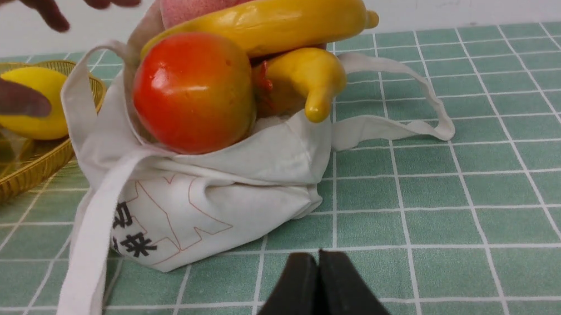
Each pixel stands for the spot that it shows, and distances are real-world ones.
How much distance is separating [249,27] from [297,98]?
5.5cm

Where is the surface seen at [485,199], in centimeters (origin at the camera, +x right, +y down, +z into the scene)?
(14.1, 2.9, 34.6)

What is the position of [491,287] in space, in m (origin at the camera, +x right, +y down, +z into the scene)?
(0.121, 0.075, 0.288)

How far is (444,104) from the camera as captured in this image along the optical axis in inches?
17.72

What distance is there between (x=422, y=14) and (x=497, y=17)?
86mm

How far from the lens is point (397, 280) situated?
29.6 cm

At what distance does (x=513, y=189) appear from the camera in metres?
0.352

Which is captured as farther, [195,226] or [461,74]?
[461,74]

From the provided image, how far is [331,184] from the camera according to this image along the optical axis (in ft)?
1.218

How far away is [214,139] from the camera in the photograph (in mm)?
300

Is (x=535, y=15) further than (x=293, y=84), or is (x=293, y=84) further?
(x=535, y=15)

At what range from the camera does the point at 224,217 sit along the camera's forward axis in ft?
0.997

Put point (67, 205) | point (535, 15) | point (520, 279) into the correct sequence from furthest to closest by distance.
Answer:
point (535, 15) → point (67, 205) → point (520, 279)

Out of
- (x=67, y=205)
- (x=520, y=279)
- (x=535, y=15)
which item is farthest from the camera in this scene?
(x=535, y=15)

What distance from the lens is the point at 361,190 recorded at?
364 mm

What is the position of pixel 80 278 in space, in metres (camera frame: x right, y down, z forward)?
(-0.109, 0.066, 0.279)

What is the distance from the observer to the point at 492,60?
1.667 ft

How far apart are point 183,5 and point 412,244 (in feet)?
0.780

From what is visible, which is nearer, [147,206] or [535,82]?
[147,206]

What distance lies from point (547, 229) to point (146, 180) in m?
0.252

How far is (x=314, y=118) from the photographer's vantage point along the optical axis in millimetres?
287

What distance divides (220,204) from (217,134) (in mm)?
42

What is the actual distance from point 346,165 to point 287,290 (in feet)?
0.972
